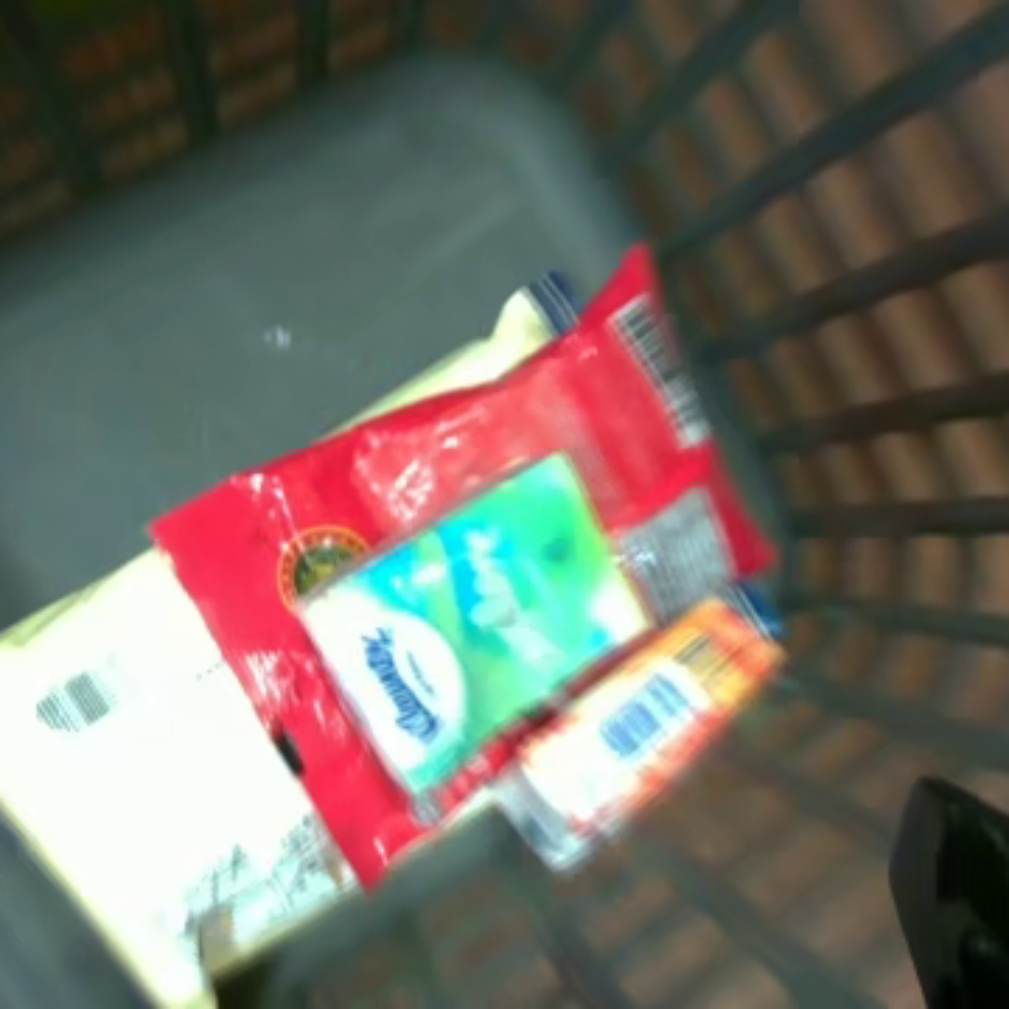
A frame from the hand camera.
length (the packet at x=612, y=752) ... 3.3 in
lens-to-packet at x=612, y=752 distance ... 8.9 in
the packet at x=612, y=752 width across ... 1.2 in
